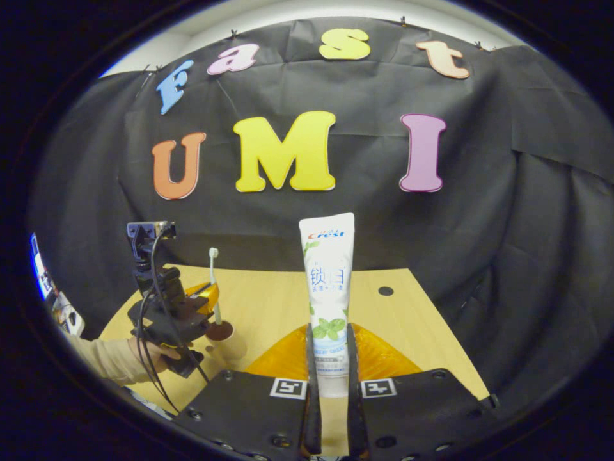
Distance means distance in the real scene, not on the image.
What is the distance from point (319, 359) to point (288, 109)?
74.3 cm

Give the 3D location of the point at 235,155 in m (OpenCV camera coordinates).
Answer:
(-0.269, -0.306, 0.675)

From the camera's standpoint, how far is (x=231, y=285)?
2.283 ft

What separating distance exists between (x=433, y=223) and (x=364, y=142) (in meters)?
0.407

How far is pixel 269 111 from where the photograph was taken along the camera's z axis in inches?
23.62

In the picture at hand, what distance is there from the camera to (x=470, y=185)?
567 millimetres

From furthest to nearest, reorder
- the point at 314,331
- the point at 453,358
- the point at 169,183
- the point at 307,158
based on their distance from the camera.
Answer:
the point at 169,183 → the point at 307,158 → the point at 453,358 → the point at 314,331

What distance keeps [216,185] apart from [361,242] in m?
0.597

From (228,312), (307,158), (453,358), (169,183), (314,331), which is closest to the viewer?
(314,331)

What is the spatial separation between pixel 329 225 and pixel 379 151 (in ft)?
1.860

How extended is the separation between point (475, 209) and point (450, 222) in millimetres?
131

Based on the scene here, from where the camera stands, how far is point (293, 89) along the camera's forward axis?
0.564 m

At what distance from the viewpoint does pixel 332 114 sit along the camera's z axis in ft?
1.887

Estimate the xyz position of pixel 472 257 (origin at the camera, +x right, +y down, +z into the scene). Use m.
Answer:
(0.695, 0.127, 0.658)

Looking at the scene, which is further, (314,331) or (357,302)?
(357,302)

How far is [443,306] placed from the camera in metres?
0.789

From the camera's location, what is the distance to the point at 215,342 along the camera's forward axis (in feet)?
1.139

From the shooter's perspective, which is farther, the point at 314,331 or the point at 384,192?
the point at 384,192

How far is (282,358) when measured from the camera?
0.286 feet

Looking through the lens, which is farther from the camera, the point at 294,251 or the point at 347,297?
the point at 294,251

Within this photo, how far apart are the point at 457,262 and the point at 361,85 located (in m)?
0.871

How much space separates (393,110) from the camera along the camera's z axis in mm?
534

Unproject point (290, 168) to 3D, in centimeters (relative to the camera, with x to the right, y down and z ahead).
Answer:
(-6.1, -23.4, 66.1)
